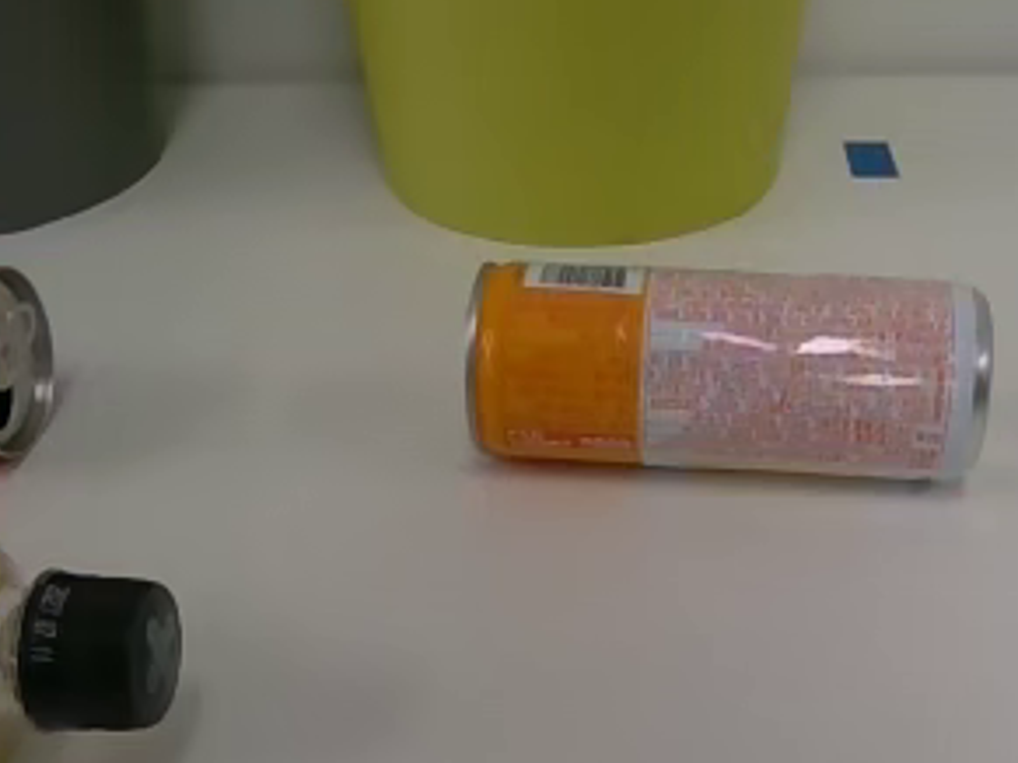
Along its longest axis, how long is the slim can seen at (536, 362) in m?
About 0.130 m.
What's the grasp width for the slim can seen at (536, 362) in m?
About 0.050 m.
